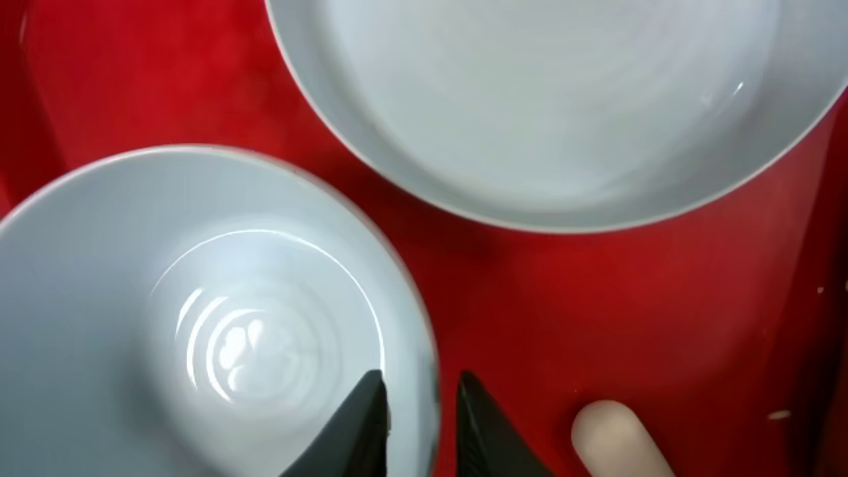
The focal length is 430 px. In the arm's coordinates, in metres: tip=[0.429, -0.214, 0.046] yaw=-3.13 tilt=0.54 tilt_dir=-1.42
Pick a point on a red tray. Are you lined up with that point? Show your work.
Red tray: pixel (669, 317)
Spot straight below the gripper: (422, 384)
Gap right in the image ≈ 0.077 m
Gap up in the image ≈ 0.013 m
Image right, in the arm's axes = (cos(yaw), sin(yaw)) = (cos(-3.13), sin(-3.13)) = (-1.000, -0.012)
Image up, in the arm's axes = (-sin(yaw), cos(yaw)) = (0.012, -1.000)
Move = gap right × image right + gap up × image up = 0.077 × (-1.000, -0.012) + 0.013 × (0.012, -1.000) = (-0.077, -0.014) m
New position = tip + move = (0.429, -0.214) + (-0.077, -0.014) = (0.352, -0.228) m
Length of the move = √((-0.077)² + (-0.014)²) = 0.078 m
Lined up (within 0.02 m)? 0.078 ≥ 0.02, so no
